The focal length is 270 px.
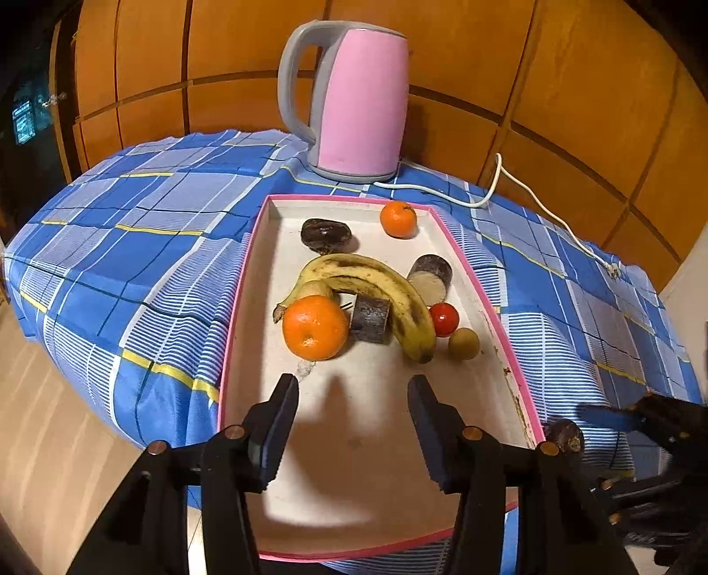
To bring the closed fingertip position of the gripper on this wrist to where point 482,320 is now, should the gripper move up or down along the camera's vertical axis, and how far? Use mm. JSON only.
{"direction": "up", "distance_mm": 25}

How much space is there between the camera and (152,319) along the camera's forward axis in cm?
17.7

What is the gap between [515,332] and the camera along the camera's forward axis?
218mm

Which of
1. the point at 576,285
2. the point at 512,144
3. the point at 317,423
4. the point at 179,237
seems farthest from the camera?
the point at 512,144

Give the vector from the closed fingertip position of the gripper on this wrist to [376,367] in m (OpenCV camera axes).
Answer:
(0.017, 0.005, 0.051)

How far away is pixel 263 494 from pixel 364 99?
1.324ft

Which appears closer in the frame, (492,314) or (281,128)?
(492,314)

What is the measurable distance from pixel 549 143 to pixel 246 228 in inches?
22.76

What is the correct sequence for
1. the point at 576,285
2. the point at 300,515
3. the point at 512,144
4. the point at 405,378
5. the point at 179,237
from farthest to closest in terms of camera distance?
the point at 512,144 > the point at 576,285 > the point at 179,237 > the point at 405,378 > the point at 300,515

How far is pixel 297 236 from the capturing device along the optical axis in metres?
0.263

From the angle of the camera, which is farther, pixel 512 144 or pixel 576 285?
pixel 512 144

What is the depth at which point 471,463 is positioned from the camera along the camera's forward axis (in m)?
0.063

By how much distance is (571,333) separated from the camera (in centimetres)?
25.0

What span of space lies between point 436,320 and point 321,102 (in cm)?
31.2

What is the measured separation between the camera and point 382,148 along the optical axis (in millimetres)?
333

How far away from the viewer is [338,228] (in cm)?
23.0

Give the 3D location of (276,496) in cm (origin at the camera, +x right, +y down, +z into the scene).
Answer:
(-4.1, 10.2, 11.8)

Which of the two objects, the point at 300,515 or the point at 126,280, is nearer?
the point at 300,515

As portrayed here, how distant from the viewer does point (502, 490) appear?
50 mm

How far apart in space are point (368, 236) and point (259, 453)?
0.245 m

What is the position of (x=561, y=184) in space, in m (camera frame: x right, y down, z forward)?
(0.453, -0.268, 0.410)

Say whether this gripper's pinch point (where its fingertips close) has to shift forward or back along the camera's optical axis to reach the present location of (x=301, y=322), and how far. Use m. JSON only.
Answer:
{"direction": "forward", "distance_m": 0.026}

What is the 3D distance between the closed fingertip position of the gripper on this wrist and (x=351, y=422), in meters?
0.041

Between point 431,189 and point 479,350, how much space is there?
10.74 inches

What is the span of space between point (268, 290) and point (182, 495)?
6.85 inches

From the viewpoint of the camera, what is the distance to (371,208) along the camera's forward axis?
28.1cm

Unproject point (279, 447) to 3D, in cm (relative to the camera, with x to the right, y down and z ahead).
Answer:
(-2.4, 4.6, 7.9)
